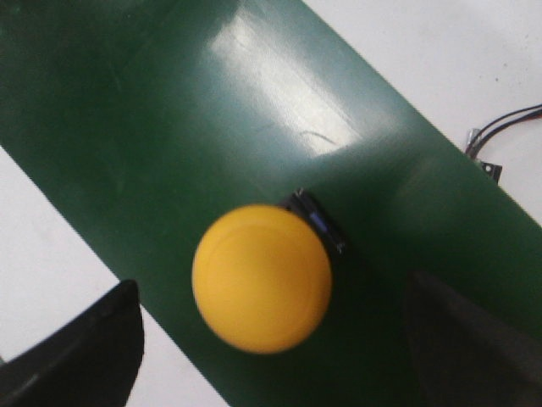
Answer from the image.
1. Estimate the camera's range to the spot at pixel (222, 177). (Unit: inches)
~7.5 inches
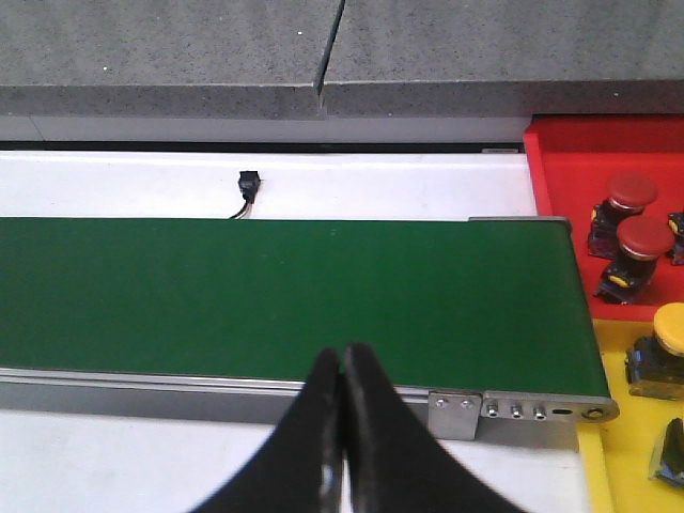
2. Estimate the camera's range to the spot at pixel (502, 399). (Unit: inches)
~12.9 inches
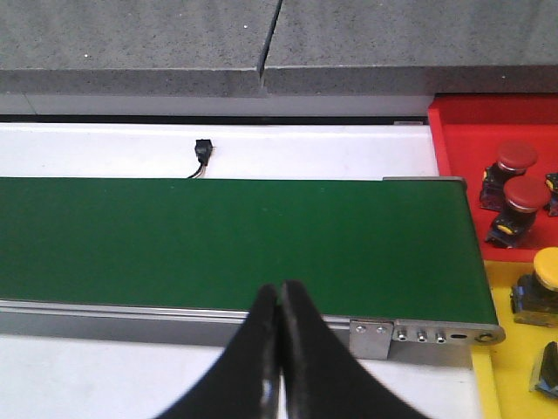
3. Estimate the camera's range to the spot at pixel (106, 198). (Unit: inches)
~17.7 inches
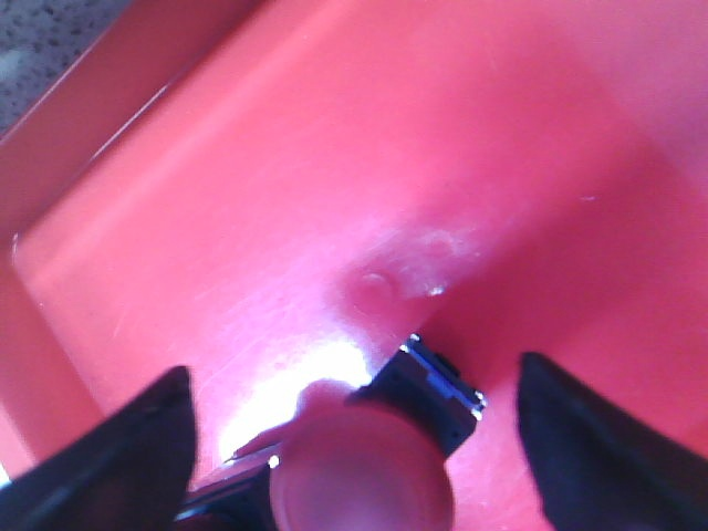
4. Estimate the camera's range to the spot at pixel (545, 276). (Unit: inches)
~6.7 inches
